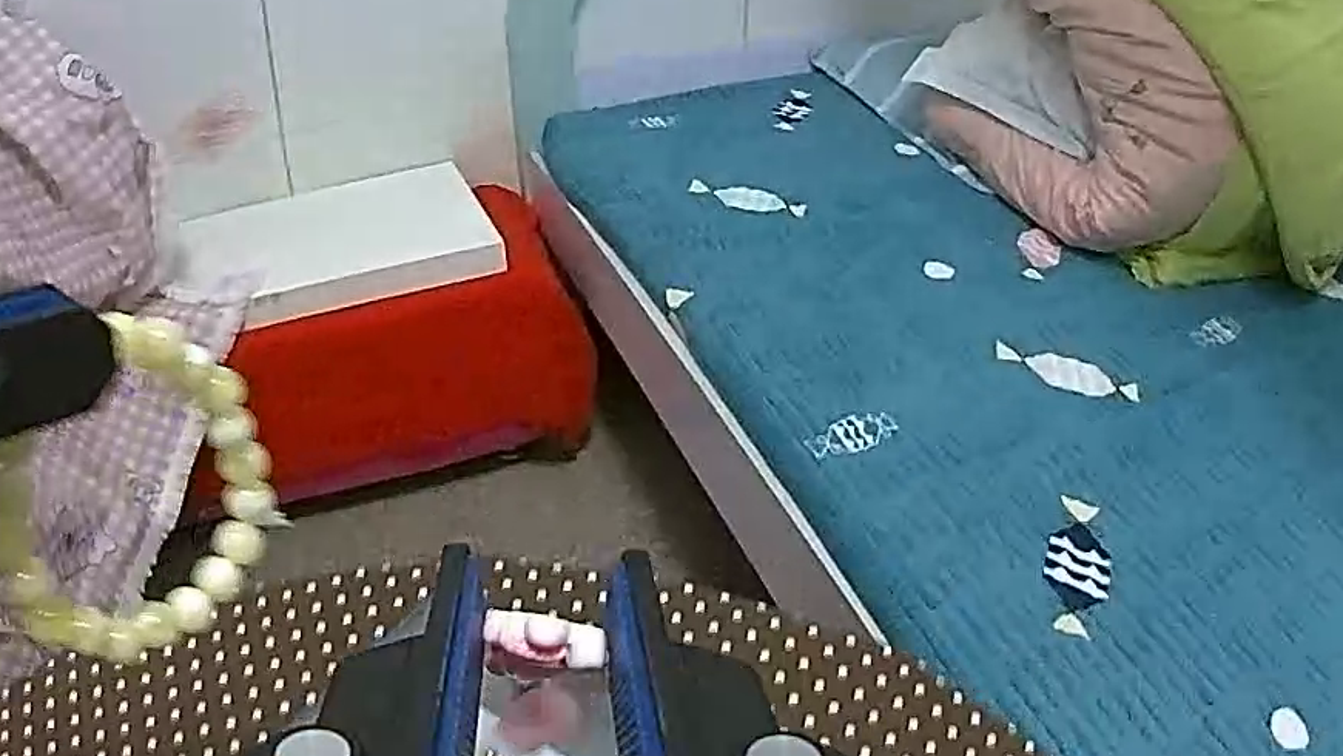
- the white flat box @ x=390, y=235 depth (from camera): 1.35 m
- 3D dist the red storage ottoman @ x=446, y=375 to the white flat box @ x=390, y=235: 0.22 m
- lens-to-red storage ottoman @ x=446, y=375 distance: 1.33 m
